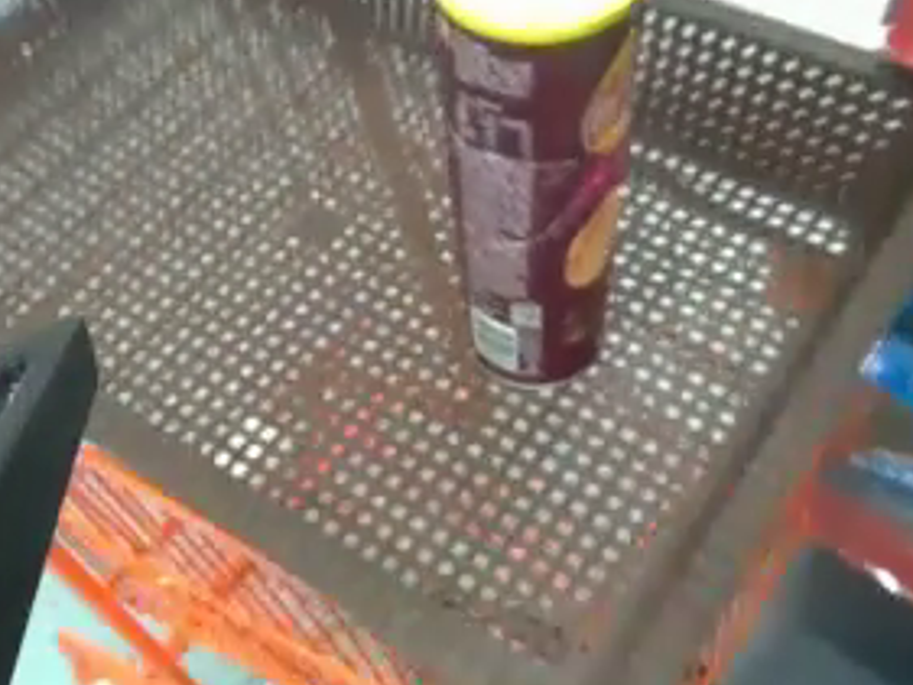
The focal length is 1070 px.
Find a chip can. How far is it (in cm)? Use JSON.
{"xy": [540, 147], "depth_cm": 36.0}
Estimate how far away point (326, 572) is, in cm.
40.0
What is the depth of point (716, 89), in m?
0.530
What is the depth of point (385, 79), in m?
0.598
